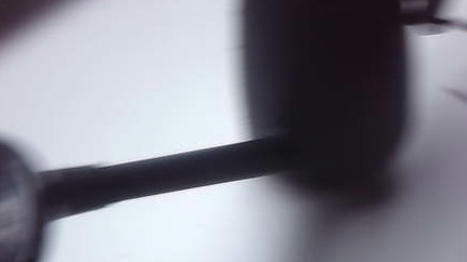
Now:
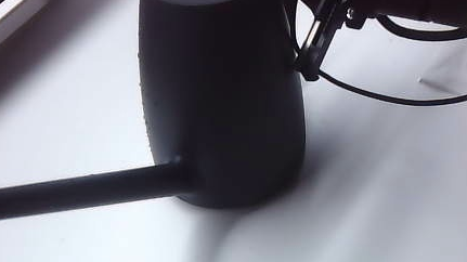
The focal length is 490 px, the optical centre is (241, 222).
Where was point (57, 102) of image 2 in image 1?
[76, 47]
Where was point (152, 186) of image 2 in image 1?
moved
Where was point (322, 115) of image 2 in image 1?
hidden
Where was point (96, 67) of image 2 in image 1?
[122, 20]
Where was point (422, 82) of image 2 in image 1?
[451, 91]
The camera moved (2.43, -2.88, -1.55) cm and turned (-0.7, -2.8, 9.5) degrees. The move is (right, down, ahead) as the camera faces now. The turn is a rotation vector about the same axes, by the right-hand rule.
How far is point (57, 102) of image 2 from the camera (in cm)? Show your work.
Same point in image 1: (76, 47)
Lens distortion: small
Corrected for the turn = (76, 47) rotated by (0.7, 2.8, -9.5) degrees = (75, 71)
Disparity in y = 71 - 102 = -31 px
Pixels from centre = 71 - 222 = -151 px
Depth = (focal length × move down - pixels from centre × move ahead) / disparity = (490 × (-2.88) - (-151) × (-1.55)) / (-31) = (-1411.2 - 234.05) / (-31) = -1645.25 / (-31) = 53.1 cm
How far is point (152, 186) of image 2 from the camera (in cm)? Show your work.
Same point in image 1: it moved, so can't triangulate
Depth by eye ≈ 33.6 cm
